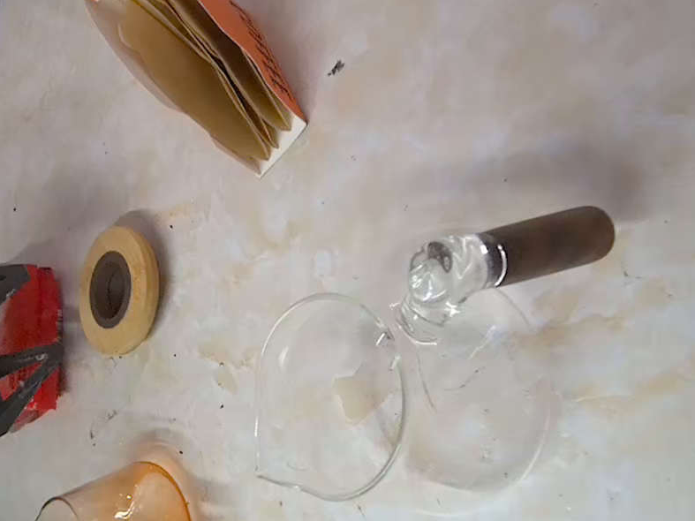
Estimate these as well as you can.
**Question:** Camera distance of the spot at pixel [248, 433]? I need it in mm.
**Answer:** 399

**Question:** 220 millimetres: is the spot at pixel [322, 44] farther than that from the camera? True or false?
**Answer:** true

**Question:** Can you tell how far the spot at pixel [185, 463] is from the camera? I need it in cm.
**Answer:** 43.2

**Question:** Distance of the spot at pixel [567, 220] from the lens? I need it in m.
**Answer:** 0.245

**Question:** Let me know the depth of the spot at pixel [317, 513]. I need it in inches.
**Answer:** 14.1

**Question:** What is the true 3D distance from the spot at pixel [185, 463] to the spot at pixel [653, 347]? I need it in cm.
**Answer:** 31.9

